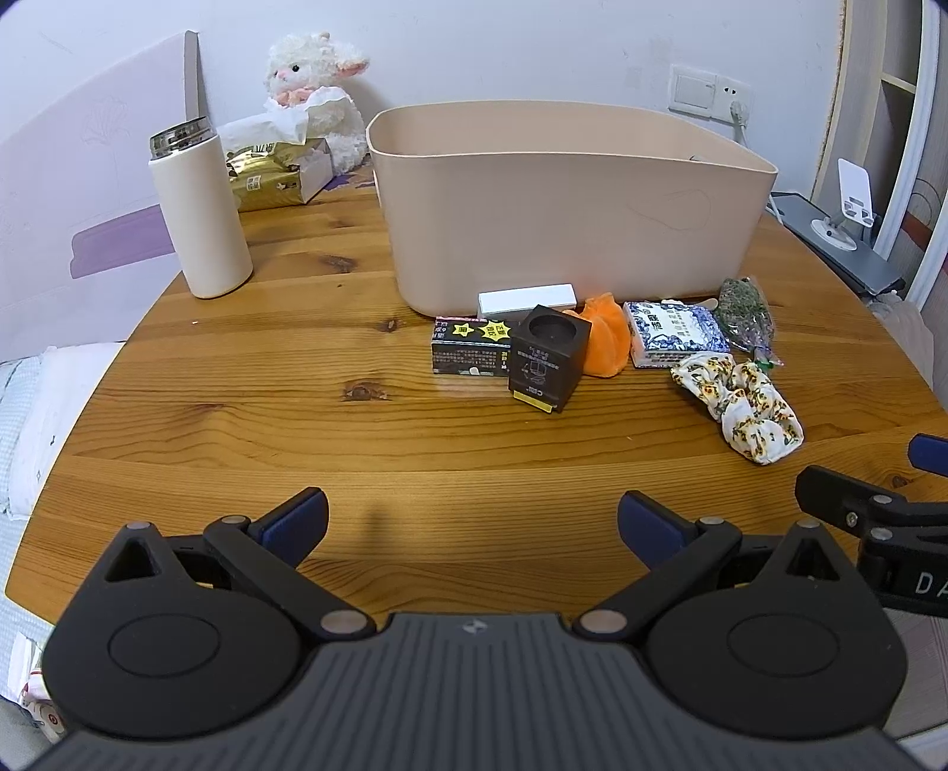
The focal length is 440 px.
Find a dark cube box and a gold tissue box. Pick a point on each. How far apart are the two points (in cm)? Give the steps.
Dark cube box: at (548, 344), depth ≈ 21.5 cm
Gold tissue box: at (271, 175), depth ≈ 46.0 cm
Offset in the image plane ≈ 37.5 cm
Depth offset = 46.0 - 21.5 = 24.5 cm
Distance = sqrt(offset in the image plane^2 + depth offset^2) = sqrt(37.5^2 + 24.5^2) = 44.8 cm
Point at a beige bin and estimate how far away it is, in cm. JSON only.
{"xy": [627, 201], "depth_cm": 23.9}
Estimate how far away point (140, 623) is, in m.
0.047
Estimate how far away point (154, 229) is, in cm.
59.5
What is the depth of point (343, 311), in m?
0.318
